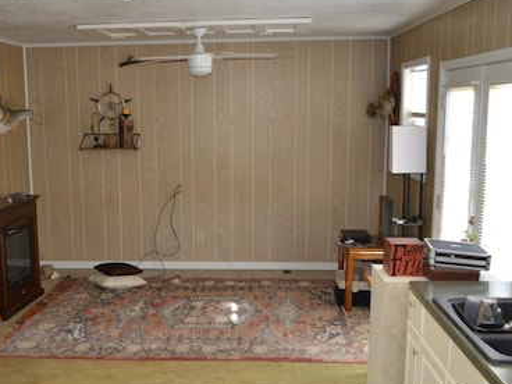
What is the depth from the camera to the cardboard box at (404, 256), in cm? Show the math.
Edges: (383, 256), (424, 256)
True size across the view ≈ 21.0 cm
Apparent size = 424 - 383 = 41 px
Focal length ≈ 670 px
Depth = focal length · true size / apparent size = 670 · 21.0 / 41 = 343.2 cm
